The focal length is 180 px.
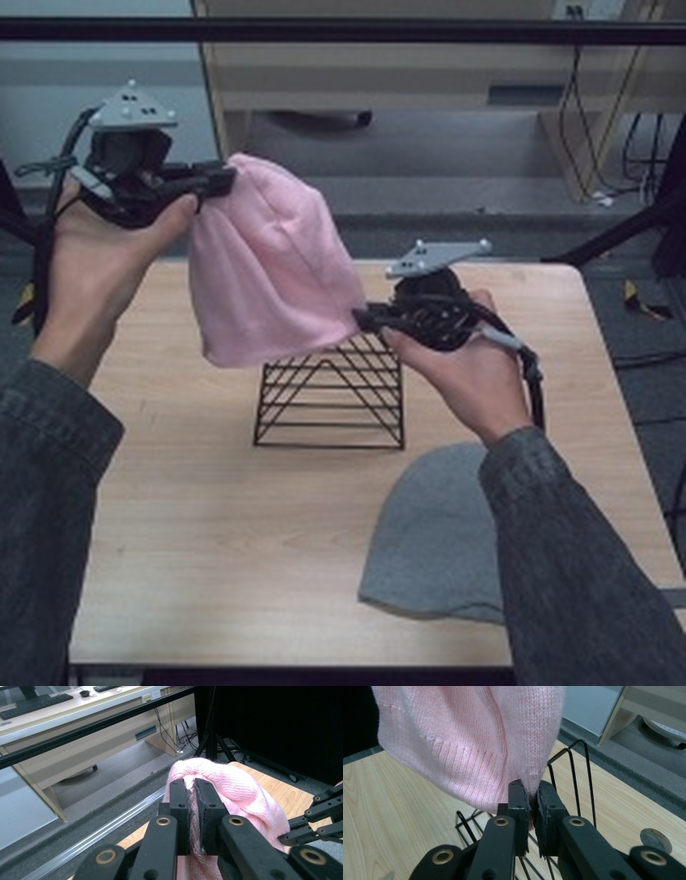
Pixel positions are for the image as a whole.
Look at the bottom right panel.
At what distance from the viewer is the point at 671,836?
312mm

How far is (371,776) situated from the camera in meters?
0.39

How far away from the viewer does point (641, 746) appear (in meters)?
1.39

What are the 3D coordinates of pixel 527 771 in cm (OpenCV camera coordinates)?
(0.7, -0.6, 9.7)

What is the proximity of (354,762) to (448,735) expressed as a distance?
1.424 feet

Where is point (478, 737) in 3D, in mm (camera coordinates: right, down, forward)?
(-28, -36, 139)

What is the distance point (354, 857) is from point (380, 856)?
3.9 centimetres

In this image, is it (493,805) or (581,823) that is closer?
(581,823)

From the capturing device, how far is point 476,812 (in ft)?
1.09

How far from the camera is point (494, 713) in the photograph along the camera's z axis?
0.12m

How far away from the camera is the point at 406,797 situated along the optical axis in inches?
14.06

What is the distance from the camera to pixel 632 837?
1.016 feet

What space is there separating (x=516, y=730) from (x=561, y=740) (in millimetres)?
1430

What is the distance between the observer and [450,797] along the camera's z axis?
35.7 centimetres

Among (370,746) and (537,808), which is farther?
(370,746)

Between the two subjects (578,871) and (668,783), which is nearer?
(578,871)

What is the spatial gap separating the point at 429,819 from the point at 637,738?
1.71 meters

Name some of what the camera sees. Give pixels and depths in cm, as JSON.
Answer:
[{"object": "ribbed hem", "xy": [487, 785], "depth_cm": 14.0}]
